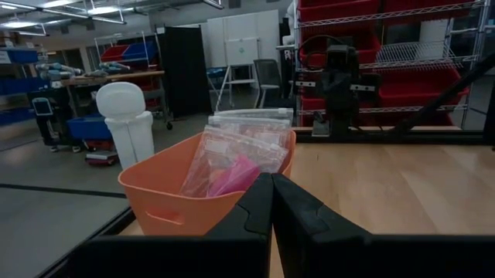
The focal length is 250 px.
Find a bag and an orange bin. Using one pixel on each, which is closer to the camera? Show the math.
Bag: at (267, 130), depth ≈ 46.9 cm
Orange bin: at (172, 215), depth ≈ 28.2 cm
Depths: 28.2 < 46.9
Closer to the camera: orange bin
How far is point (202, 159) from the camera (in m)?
0.453
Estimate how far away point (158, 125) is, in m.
4.449
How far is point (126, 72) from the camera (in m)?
3.643
